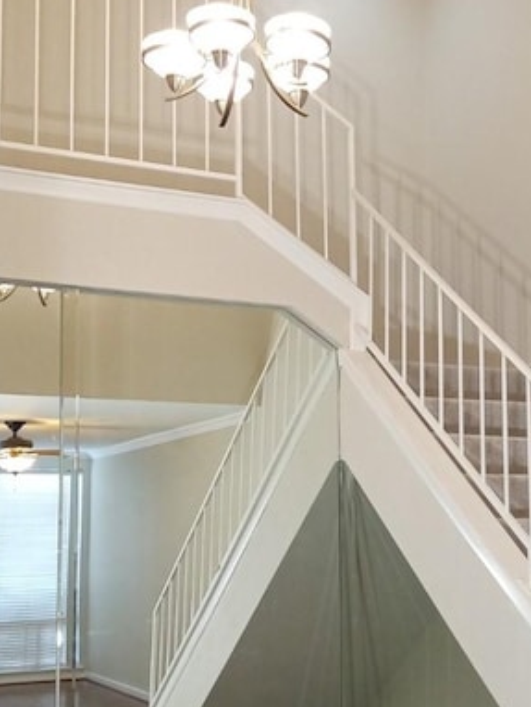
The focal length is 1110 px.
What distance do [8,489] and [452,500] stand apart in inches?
68.9

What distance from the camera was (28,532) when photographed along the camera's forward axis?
441 cm

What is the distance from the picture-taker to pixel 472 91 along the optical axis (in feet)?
20.4

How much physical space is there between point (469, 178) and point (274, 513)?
2411 mm

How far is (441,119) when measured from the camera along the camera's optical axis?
257 inches

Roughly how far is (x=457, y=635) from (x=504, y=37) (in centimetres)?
349

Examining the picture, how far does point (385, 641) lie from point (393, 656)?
0.29ft

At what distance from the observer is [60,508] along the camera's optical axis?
4414 millimetres

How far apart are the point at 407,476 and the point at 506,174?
231 centimetres

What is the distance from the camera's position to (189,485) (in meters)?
4.66

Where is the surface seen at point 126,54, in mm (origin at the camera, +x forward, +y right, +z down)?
(6085, -720, -1567)

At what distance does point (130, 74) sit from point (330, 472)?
2.58 m

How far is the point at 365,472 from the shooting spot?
4497 mm

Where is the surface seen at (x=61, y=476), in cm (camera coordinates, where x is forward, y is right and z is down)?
(442, -79, 49)

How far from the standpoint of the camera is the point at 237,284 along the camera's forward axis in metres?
4.62

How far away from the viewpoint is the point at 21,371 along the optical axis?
4.45 meters

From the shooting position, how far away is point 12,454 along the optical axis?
14.5ft

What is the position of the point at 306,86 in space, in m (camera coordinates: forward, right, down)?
(3.76, 0.14, -0.88)
